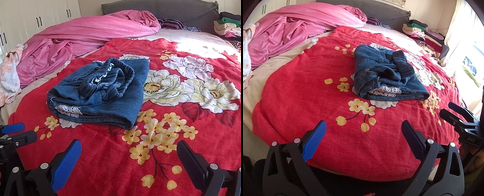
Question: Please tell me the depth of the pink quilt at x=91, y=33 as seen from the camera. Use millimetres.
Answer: 666 mm

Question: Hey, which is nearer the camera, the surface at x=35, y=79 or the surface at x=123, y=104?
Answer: The surface at x=123, y=104

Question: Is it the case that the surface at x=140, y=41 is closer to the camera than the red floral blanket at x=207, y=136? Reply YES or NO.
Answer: NO

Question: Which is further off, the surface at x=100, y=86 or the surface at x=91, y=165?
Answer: The surface at x=100, y=86

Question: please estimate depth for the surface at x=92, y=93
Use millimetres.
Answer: 200 mm

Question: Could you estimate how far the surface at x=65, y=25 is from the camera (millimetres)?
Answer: 605 mm

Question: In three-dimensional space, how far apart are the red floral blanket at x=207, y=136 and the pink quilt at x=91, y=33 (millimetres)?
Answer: 777 mm

